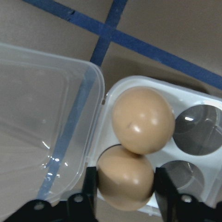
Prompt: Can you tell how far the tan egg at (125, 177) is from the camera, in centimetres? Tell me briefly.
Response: The tan egg at (125, 177) sits 13.7 centimetres from the camera.

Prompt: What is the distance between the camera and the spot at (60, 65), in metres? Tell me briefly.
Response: The spot at (60, 65) lies at roughly 0.179 metres from the camera.

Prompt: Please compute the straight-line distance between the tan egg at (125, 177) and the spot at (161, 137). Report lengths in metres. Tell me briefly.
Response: As the crow flies, the tan egg at (125, 177) to the spot at (161, 137) is 0.034 metres.

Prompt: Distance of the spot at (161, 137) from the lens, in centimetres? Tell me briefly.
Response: The spot at (161, 137) is at a depth of 13.2 centimetres.

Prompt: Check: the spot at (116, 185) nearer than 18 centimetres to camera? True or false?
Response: True.

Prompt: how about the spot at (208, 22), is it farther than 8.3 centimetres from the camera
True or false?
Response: True.

